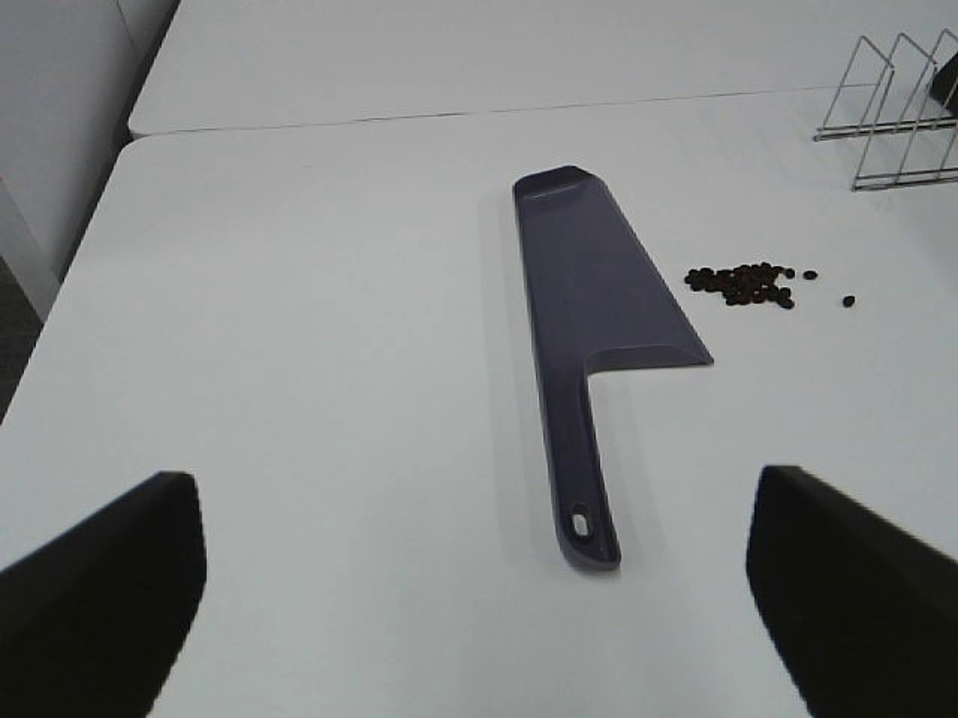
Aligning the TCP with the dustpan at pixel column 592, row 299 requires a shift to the right.
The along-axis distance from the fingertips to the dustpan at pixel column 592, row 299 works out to 16 in.
